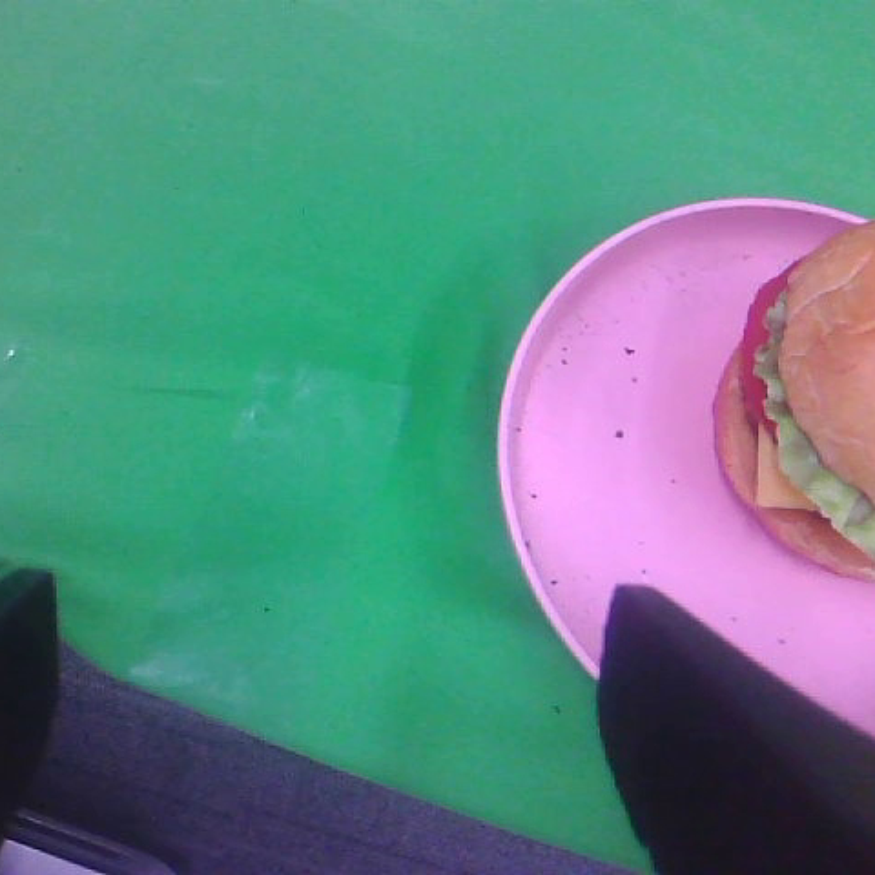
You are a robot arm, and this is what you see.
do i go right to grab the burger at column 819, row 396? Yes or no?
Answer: Yes
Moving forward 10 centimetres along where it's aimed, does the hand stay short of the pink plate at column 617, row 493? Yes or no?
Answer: Yes
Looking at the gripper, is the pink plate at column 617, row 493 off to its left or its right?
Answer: Right
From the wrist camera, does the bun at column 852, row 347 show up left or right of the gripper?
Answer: Right
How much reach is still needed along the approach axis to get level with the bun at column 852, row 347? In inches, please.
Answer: 7 inches
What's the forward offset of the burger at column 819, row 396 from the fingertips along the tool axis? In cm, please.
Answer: 17 centimetres
